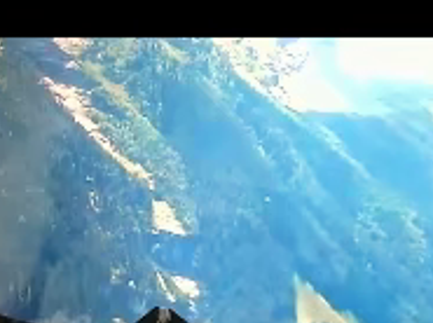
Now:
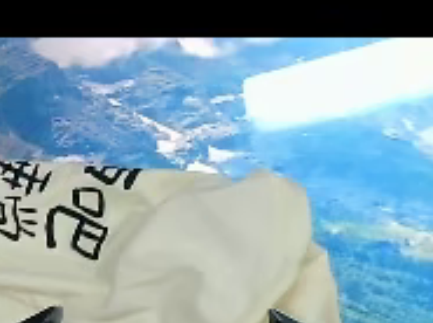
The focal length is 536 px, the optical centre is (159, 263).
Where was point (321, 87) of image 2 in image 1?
out of view
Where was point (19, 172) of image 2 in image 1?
out of view
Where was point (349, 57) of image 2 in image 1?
out of view
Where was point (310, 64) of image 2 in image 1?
out of view
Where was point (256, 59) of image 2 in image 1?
out of view
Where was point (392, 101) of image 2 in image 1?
out of view
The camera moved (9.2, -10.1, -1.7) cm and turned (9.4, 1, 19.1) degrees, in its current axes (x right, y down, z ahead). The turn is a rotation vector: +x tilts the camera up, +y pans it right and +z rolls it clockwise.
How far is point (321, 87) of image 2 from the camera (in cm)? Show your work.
Same point in image 1: out of view, so can't triangulate
Depth: about 40.9 cm
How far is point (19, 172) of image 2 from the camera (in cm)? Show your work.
Same point in image 1: out of view, so can't triangulate
Depth: about 47.4 cm
